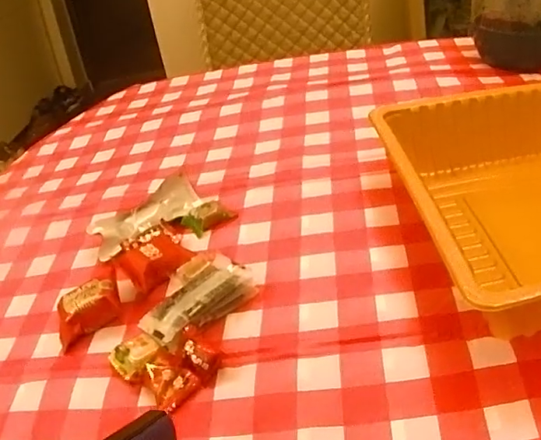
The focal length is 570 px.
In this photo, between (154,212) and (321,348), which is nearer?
(321,348)

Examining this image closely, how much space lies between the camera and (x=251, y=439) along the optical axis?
12.88 inches

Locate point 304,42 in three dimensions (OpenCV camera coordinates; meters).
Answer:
(0.075, -0.442, 1.404)

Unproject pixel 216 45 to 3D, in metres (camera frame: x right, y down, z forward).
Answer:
(-0.145, -0.437, 1.418)

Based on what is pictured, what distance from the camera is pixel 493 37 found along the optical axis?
0.681m

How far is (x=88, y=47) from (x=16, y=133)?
0.808 metres

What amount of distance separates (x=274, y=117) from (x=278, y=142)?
6.6 centimetres

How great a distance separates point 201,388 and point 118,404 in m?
0.060

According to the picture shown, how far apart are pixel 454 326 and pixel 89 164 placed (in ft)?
1.673

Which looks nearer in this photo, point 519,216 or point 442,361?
point 442,361

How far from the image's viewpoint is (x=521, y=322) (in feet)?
1.069

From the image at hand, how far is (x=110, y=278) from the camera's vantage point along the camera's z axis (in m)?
0.457

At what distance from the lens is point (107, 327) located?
1.453 ft

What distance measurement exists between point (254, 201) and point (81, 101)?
9.740ft

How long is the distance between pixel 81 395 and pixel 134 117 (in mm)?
487

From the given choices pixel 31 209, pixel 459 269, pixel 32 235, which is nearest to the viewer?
pixel 459 269

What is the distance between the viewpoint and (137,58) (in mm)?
3360

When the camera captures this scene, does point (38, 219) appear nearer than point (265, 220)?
No

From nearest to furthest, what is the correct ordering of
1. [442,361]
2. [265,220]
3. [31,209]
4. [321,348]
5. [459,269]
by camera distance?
[459,269], [442,361], [321,348], [265,220], [31,209]

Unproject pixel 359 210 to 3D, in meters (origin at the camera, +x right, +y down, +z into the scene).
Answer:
(0.076, -0.008, 0.497)

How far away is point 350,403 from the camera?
0.334 m

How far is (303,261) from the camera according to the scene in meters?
0.458

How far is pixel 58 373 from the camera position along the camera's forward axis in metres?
0.410
